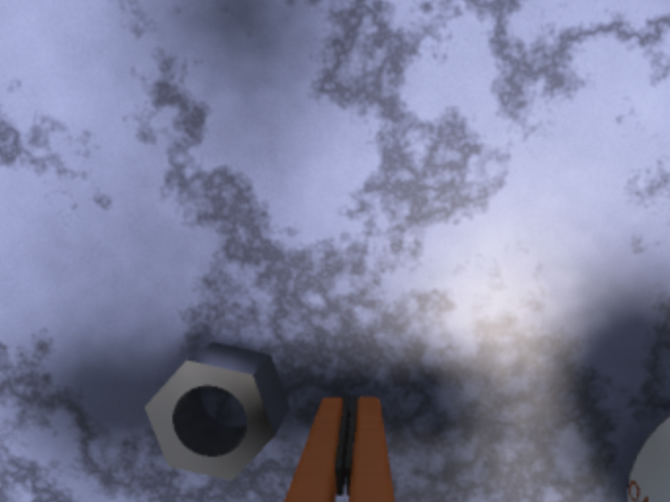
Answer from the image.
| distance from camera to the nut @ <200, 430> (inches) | 5.4 |
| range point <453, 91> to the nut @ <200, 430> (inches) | 4.9 |
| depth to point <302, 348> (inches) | 5.4 |
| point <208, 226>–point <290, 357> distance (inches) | 1.9 |
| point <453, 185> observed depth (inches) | 4.9 |
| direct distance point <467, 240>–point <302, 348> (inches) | 2.4 |
